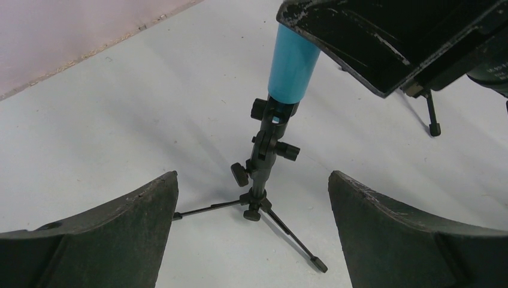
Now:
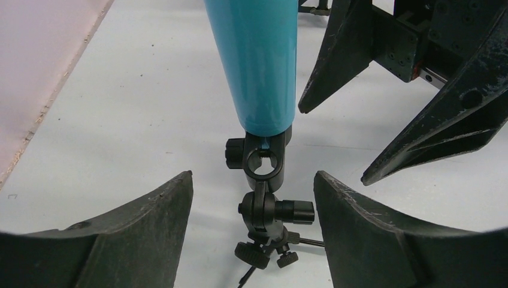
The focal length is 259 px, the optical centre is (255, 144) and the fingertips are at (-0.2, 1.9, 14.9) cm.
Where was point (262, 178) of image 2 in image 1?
[273, 123]
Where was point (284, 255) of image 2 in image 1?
[252, 210]
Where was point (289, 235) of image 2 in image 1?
[264, 201]
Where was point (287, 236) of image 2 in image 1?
[263, 200]
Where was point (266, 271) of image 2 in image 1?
[232, 214]
